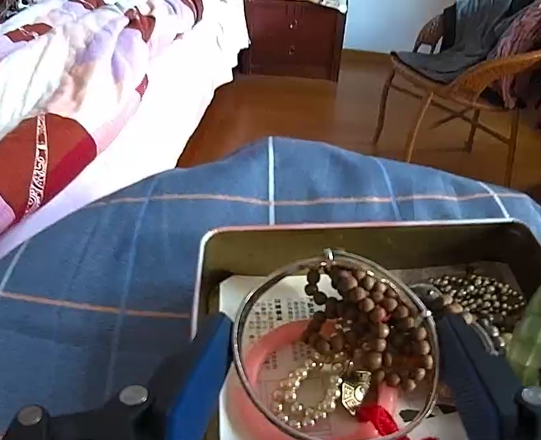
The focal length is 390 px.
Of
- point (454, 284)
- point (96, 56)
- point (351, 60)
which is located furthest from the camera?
point (351, 60)

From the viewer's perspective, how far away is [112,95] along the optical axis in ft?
2.106

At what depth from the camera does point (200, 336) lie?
0.334 ft

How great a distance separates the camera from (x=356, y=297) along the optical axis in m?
0.170

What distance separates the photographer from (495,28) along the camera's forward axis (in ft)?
3.297

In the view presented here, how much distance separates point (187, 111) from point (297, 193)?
0.939m

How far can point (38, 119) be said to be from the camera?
0.507 m

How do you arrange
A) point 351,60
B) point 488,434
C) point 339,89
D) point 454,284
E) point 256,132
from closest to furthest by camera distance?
point 488,434 → point 454,284 → point 256,132 → point 339,89 → point 351,60

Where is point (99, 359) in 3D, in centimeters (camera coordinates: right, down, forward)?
(-9.5, 7.4, 18.4)

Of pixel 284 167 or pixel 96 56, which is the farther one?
pixel 96 56

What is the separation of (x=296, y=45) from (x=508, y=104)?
3.949 ft

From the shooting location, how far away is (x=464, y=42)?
112.8 centimetres

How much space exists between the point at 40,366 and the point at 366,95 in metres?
1.907

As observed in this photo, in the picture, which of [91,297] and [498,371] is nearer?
[498,371]

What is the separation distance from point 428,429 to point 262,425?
0.261 ft

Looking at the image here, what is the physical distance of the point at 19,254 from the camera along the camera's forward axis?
22.4cm

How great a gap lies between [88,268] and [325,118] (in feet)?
5.065

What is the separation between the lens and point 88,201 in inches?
23.83

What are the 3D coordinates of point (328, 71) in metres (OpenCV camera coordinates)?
(0.290, -0.784, 1.913)

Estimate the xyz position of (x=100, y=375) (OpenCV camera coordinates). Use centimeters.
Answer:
(-9.3, 8.0, 17.8)

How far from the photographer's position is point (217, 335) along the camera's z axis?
0.104 m

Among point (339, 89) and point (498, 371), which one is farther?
point (339, 89)

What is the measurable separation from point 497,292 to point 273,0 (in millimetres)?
1875
